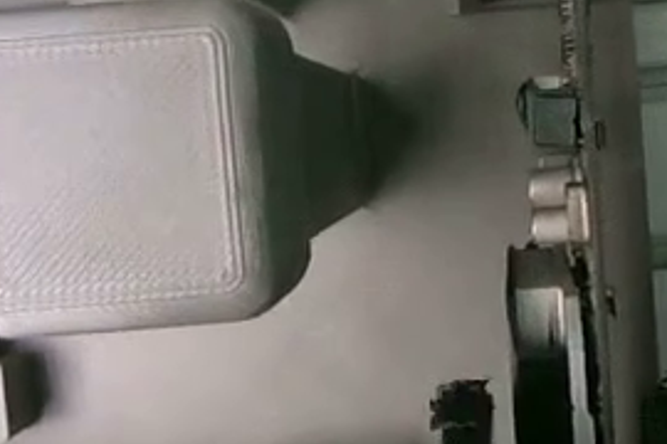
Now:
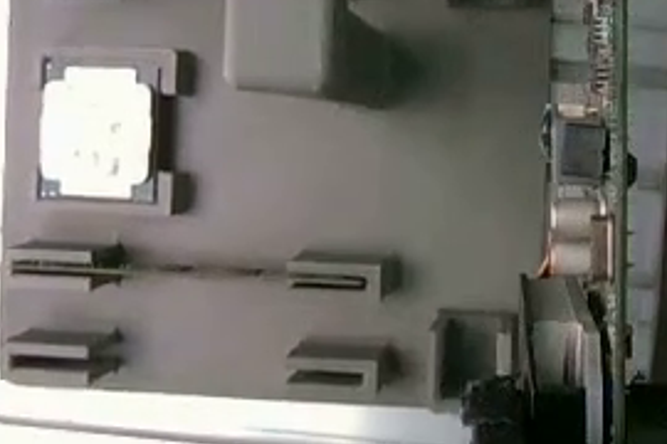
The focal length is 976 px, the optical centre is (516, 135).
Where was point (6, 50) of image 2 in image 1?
out of view
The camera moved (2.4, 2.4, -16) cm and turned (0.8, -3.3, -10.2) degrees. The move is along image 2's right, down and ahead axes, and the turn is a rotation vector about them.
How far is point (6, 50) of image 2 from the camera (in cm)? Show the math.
Match in image 1: out of view, so can't triangulate
Depth ≈ 39.7 cm
